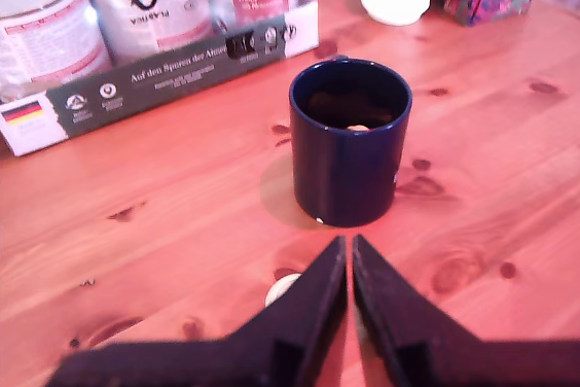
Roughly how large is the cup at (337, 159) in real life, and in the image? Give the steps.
Actual size ≈ 12.4 cm
Edge pixels: (325, 224), (358, 59)
Apparent size = √((358 - 325)² + (224 - 59)²) = 168 px
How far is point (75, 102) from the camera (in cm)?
38.8
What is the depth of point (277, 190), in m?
0.372
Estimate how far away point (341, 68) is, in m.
0.343
